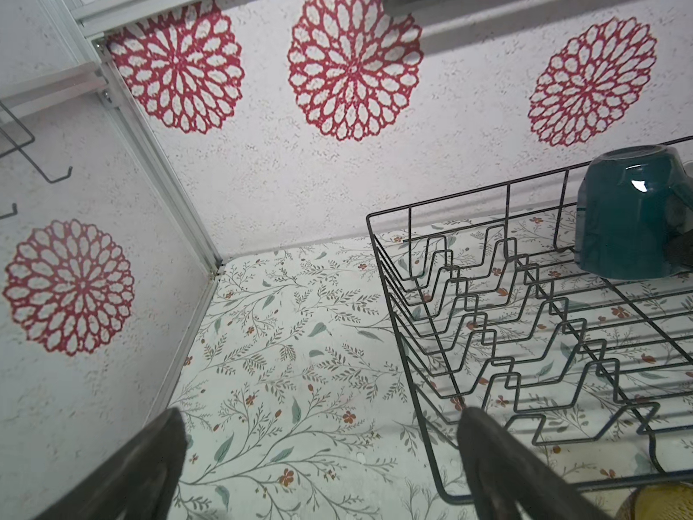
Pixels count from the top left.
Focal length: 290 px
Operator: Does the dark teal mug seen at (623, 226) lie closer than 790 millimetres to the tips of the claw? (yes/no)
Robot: yes
